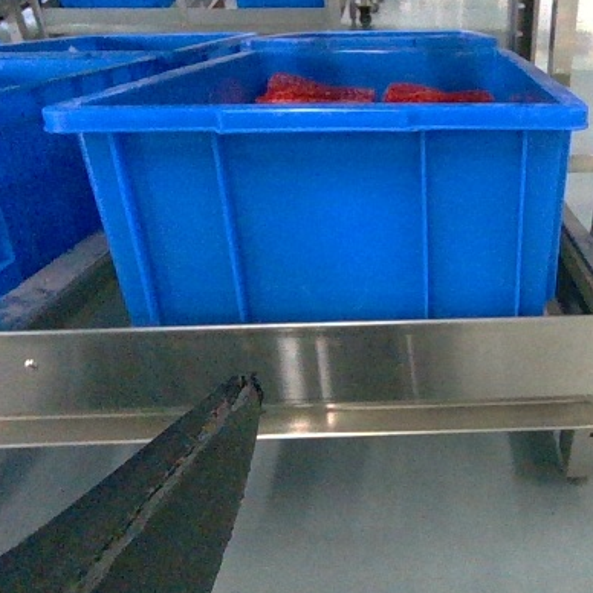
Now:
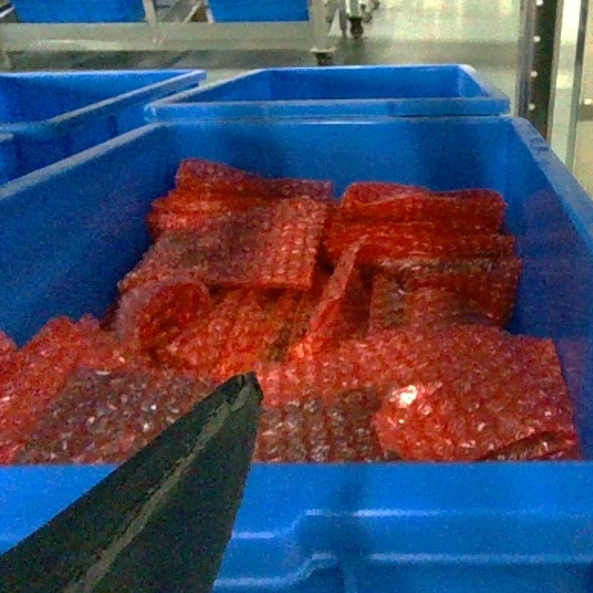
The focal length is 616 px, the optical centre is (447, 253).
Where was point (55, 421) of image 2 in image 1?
hidden
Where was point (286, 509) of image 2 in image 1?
[403, 109]
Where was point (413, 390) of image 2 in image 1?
hidden
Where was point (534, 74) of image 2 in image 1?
[518, 32]
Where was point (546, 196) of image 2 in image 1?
[514, 74]
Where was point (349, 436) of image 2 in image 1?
hidden
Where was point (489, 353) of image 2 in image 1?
hidden
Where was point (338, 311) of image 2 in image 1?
hidden
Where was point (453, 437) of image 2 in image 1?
hidden
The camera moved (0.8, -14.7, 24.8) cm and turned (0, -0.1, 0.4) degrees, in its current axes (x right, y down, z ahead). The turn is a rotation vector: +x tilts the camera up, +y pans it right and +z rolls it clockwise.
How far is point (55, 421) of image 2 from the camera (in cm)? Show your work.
Same point in image 1: hidden, so can't triangulate
Estimated depth ≈ 25.4 cm
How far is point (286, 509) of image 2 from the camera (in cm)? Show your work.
Same point in image 1: (403, 109)
Lens distortion: small
With the camera's turn undone = (403, 109) rotated by (0, 0.1, -0.4) degrees = (403, 109)
Disparity in y = 109 − 509 = -400 px
Pixels from centre = 109 − 253 = -144 px
Depth = (focal length × move down − pixels from centre × move ahead) / disparity = (616 × (-14.7) − (-144) × 24.8) / (-400) = (-9055.2 − (-3571.2)) / (-400) = -5484 / (-400) = 13.7 cm
